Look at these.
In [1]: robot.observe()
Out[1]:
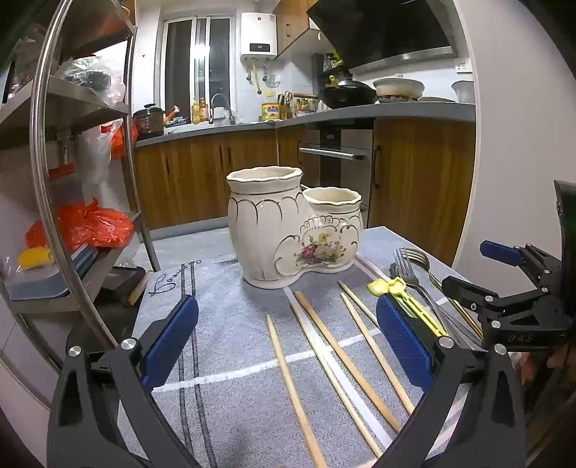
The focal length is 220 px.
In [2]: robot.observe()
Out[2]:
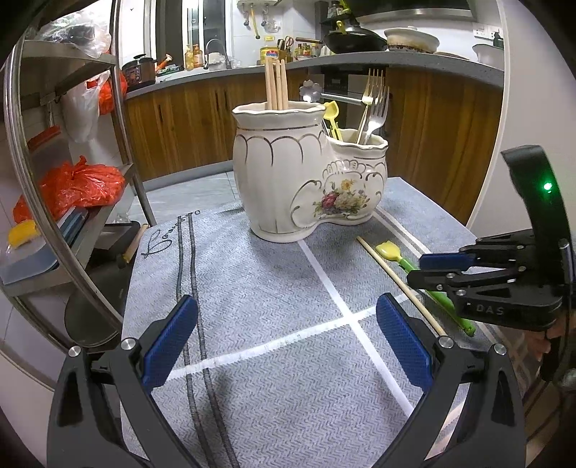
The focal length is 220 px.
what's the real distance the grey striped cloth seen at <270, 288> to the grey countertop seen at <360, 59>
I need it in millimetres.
781mm.
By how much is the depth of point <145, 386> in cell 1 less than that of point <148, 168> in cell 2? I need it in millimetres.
1311mm.
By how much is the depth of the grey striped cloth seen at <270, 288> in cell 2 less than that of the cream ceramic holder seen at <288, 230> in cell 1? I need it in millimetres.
41mm.
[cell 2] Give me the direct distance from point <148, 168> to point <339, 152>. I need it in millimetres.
1628mm.
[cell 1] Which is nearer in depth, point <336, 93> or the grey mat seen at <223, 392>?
The grey mat seen at <223, 392>.
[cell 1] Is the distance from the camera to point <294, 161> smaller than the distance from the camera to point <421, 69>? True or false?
False.
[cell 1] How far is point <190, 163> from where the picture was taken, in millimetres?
1446mm.
